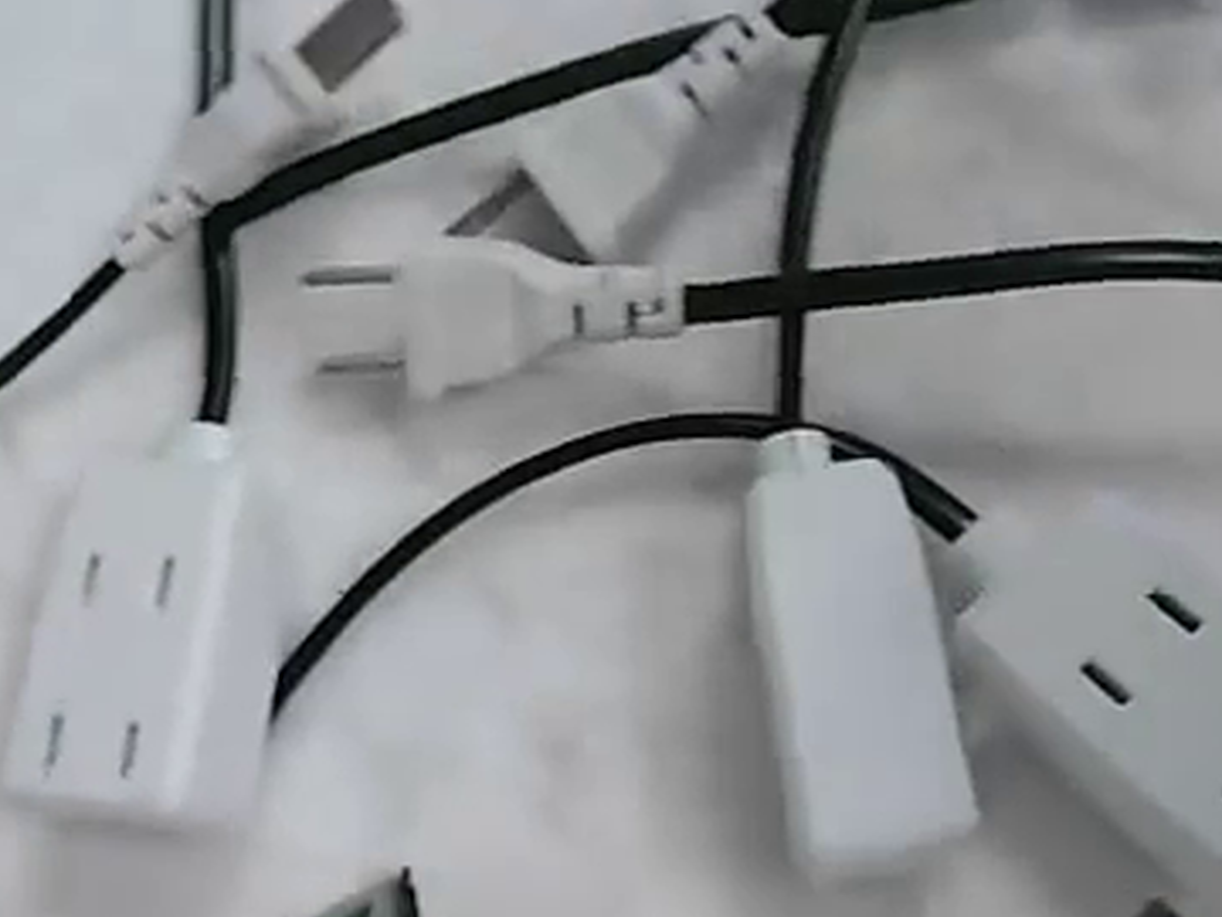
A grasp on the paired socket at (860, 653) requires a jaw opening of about 0.8 inches.
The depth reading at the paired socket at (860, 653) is 6.9 inches.
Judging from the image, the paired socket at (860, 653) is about 2.0 inches long.
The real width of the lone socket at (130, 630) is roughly 1.2 inches.
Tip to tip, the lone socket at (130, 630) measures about 1.9 inches.
